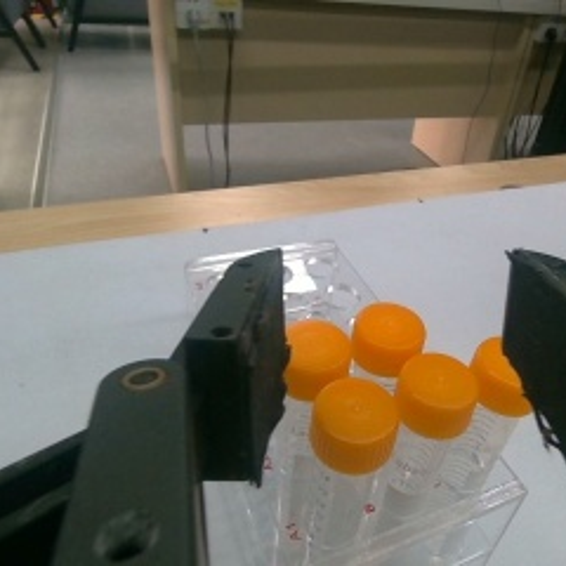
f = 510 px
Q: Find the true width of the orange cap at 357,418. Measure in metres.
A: 0.020 m.
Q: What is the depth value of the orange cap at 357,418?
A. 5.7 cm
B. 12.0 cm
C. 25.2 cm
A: B.
